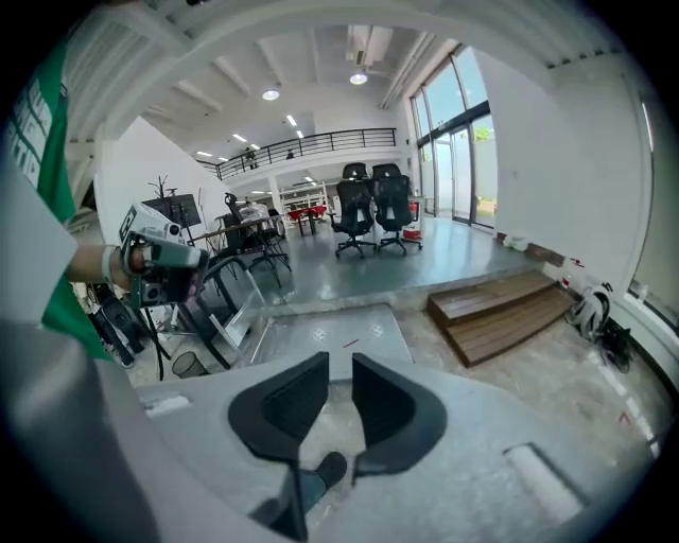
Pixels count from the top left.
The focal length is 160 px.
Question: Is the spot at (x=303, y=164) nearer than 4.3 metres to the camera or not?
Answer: No

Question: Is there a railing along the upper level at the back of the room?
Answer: Yes, a dark railing runs along the upper level.

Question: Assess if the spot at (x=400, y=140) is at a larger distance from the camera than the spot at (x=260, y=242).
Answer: Yes

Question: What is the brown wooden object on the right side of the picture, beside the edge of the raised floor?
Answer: A set of wooden steps

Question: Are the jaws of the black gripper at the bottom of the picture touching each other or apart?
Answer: Apart

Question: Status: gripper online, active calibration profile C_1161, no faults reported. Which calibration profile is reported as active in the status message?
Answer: C_1161

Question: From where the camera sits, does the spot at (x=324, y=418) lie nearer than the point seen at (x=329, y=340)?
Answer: Yes

